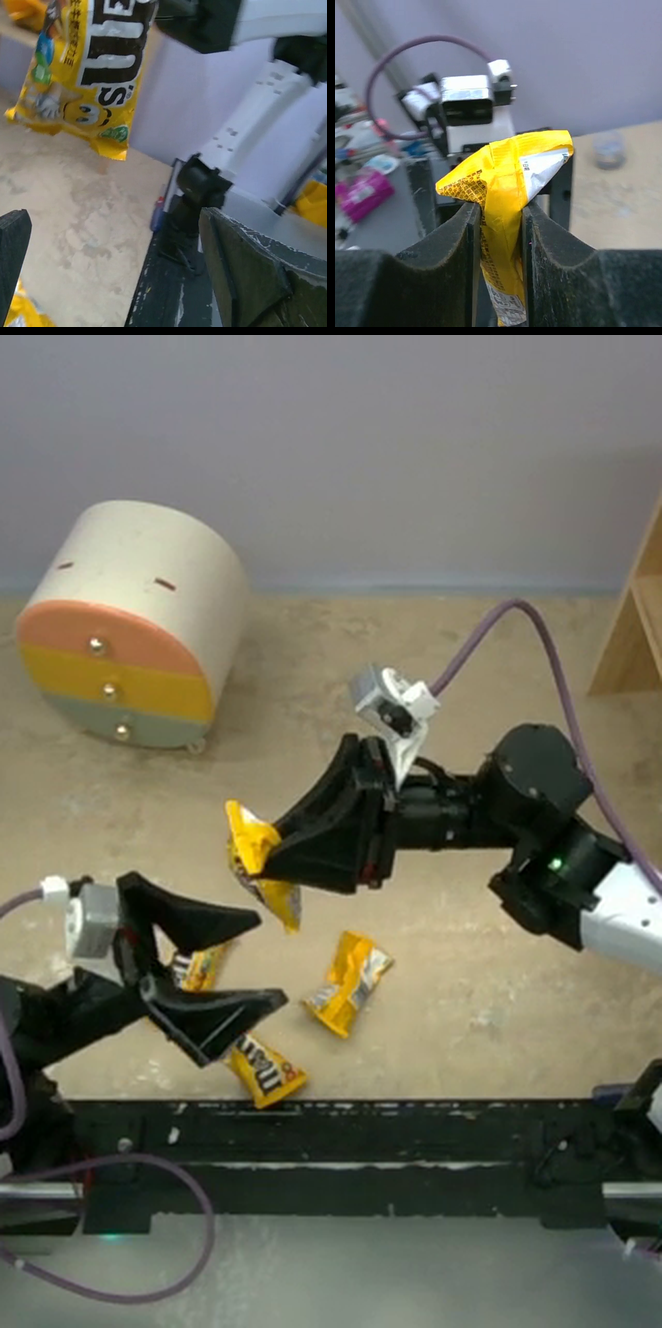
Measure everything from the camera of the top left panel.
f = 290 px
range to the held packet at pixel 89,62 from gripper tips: 3.0in.
